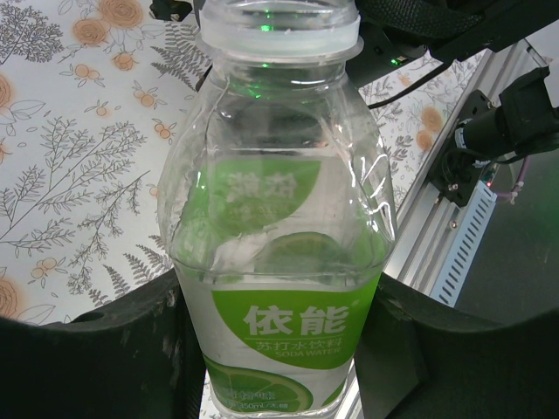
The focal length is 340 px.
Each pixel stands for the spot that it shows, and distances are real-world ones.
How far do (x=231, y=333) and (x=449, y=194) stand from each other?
0.44 m

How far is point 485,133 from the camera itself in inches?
17.39

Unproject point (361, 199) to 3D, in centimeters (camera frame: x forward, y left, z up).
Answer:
(7.5, -1.9, 0.2)

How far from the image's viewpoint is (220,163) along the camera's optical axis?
0.243 ft

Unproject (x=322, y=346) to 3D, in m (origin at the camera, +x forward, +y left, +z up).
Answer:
(0.092, -0.013, -0.037)

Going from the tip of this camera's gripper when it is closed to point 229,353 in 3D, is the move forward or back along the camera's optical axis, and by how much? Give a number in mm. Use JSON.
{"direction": "back", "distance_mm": 56}

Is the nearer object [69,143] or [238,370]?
[238,370]

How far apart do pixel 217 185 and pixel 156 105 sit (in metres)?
0.30

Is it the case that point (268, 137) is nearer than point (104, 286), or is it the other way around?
point (268, 137)

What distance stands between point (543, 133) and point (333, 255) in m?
0.42

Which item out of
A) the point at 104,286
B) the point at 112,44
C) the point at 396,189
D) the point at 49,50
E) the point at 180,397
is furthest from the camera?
the point at 396,189

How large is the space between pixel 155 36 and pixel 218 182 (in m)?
0.34

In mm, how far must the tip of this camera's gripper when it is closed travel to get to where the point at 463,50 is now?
136

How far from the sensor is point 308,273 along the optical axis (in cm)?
7.6

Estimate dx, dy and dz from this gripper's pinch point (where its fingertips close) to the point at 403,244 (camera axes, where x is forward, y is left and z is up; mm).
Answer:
(267, -153, -24)

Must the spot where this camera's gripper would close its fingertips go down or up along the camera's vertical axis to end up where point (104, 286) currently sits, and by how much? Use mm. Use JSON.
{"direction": "down", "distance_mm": 45}

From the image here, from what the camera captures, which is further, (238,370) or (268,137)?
(238,370)

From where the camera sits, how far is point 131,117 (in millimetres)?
322

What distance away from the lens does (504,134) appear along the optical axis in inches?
16.68

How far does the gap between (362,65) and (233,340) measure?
172 millimetres

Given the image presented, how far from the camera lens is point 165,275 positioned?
10.9 centimetres

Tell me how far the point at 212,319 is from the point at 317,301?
2.7 centimetres

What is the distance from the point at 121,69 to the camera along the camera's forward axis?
328mm

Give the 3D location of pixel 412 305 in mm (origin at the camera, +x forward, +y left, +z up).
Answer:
(82, -33, -23)

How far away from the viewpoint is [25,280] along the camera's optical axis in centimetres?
26.4

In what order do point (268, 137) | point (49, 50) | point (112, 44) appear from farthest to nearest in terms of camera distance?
1. point (112, 44)
2. point (49, 50)
3. point (268, 137)

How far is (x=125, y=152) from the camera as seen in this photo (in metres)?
0.31
